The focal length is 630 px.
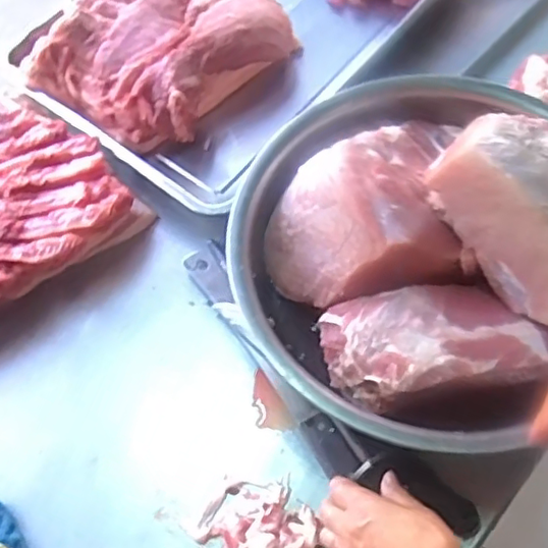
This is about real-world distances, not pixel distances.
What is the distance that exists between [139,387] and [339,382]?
219 millimetres

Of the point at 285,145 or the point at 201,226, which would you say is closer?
the point at 285,145

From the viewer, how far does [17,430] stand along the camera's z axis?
61.6cm

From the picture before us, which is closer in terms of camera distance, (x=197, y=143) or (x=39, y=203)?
(x=39, y=203)

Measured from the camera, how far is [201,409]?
2.068 feet

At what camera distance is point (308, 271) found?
59.1 cm

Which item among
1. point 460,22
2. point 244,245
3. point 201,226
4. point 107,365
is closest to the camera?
point 244,245

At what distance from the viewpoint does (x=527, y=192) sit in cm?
51.2

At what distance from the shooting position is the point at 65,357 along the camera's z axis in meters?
0.650

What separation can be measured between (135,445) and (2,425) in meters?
0.137

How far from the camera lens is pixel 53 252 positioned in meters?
0.651

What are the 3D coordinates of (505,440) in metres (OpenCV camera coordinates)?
(0.180, 0.129, 0.486)

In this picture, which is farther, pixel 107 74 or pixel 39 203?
pixel 107 74

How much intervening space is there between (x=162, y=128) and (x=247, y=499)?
424 millimetres

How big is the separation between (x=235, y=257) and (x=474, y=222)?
20.9cm

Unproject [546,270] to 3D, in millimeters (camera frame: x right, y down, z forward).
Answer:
(226, -3, 527)

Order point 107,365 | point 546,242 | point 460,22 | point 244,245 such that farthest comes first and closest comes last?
point 460,22, point 107,365, point 244,245, point 546,242

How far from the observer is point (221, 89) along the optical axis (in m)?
0.776

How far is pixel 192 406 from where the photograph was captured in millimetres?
633

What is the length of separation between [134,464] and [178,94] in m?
0.405

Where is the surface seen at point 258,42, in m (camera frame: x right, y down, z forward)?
(-0.020, -0.287, 0.792)

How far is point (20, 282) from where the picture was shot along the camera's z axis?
64.4 centimetres

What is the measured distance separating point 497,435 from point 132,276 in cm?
41.5
